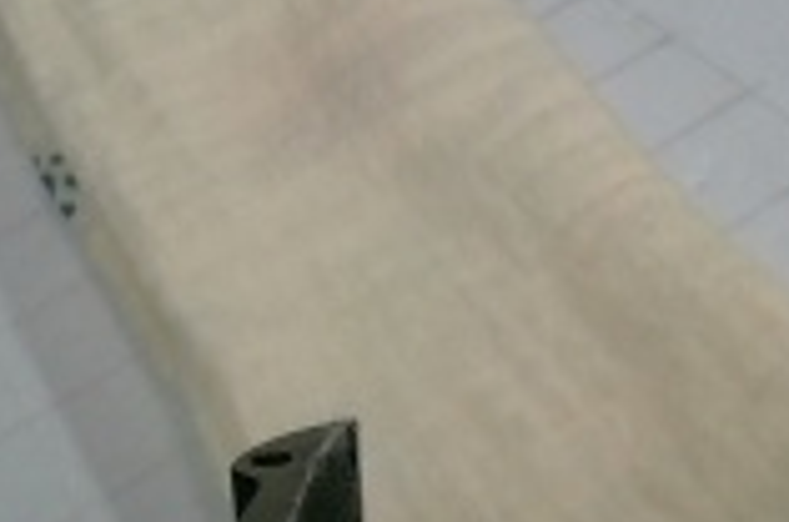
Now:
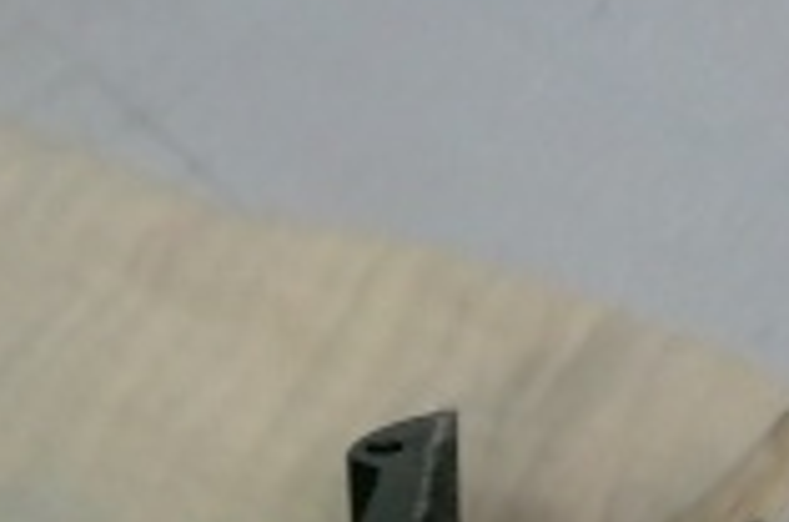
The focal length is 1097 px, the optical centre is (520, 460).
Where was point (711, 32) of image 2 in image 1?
out of view
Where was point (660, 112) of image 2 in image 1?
out of view
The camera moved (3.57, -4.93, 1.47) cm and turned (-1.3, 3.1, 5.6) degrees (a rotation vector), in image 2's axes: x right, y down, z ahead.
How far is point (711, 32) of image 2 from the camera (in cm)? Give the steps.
In image 1: out of view, so can't triangulate
Estimated depth ~ 18.3 cm
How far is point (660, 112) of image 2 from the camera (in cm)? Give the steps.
In image 1: out of view, so can't triangulate
Estimated depth ~ 17.5 cm
